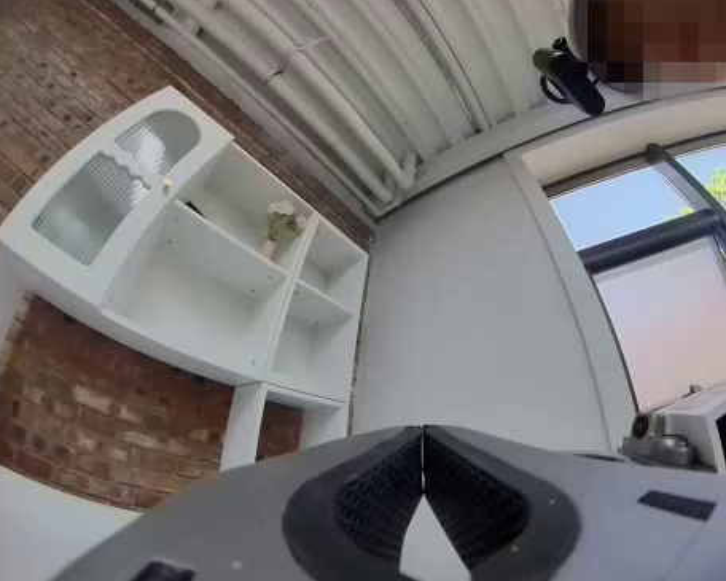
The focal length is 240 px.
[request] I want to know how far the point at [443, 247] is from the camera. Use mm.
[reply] 1339mm.
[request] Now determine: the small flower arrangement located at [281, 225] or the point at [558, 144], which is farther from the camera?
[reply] The point at [558, 144].
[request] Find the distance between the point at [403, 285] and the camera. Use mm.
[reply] 1408mm.
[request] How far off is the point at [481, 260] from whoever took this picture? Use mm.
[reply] 1095mm.
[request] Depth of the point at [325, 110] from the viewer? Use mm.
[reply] 1440mm.
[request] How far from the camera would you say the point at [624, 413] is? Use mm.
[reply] 390mm.
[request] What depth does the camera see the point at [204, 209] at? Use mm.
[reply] 895mm.
